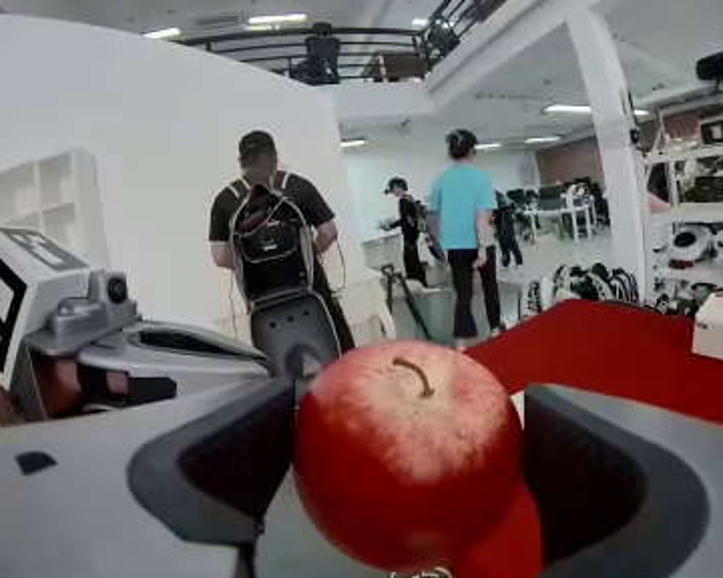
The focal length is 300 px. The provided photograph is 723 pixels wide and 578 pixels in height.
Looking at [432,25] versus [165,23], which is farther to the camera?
[165,23]

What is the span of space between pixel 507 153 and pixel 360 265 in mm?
4975

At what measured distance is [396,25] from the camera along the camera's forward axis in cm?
558.3

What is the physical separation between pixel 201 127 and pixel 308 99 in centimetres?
75.6

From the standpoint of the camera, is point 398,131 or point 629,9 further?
point 398,131

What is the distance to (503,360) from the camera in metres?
0.65

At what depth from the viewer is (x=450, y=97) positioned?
10.448 feet

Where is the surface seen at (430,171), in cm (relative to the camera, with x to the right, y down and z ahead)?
(119.8, -207.0, 498.8)

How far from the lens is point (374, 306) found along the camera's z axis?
6.051 feet

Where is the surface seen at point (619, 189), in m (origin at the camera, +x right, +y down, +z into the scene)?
(1.880, -0.683, 1.664)

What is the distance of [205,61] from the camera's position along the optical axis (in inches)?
65.84

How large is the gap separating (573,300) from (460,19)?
3.98m

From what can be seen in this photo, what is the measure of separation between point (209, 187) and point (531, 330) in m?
1.97

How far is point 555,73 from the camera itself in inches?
113.90

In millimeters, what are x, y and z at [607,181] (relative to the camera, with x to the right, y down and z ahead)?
(1841, -768, 1738)

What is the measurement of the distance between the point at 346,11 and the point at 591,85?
20.712 ft

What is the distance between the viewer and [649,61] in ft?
7.34

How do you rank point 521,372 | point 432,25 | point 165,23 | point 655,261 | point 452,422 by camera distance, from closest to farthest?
point 452,422 → point 521,372 → point 655,261 → point 432,25 → point 165,23

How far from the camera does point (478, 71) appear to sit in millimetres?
2571

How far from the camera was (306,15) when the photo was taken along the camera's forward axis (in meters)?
5.04

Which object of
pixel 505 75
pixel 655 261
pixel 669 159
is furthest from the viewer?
pixel 505 75

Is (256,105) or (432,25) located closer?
(256,105)

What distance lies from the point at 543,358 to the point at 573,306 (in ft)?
0.96
